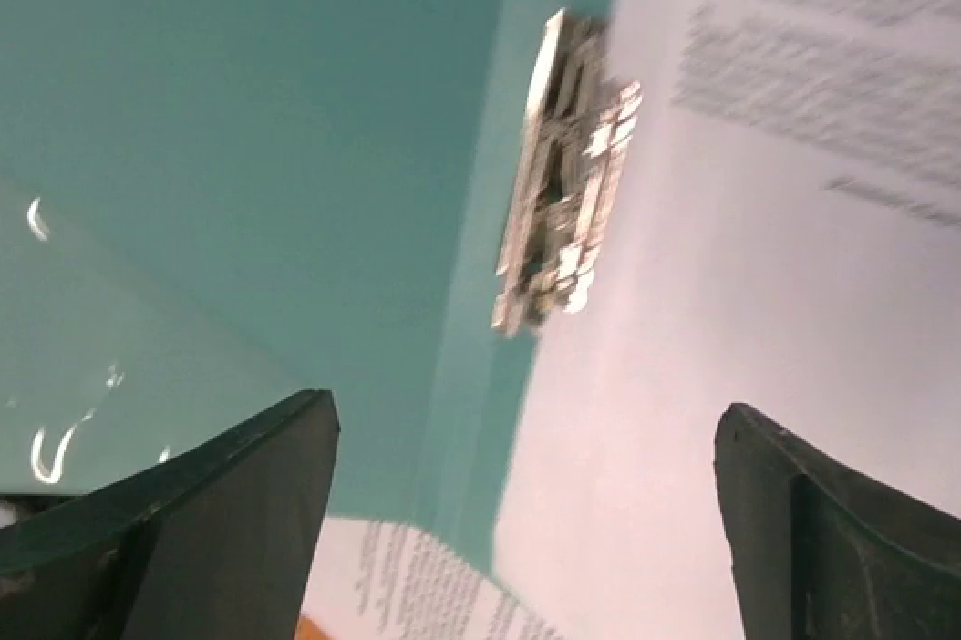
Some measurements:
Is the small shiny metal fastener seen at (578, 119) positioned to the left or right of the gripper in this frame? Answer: Right.
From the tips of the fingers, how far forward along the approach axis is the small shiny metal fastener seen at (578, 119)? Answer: 10.9 centimetres.
